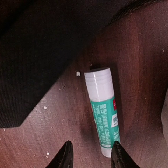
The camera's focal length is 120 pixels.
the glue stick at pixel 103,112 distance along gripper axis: 0.9 cm
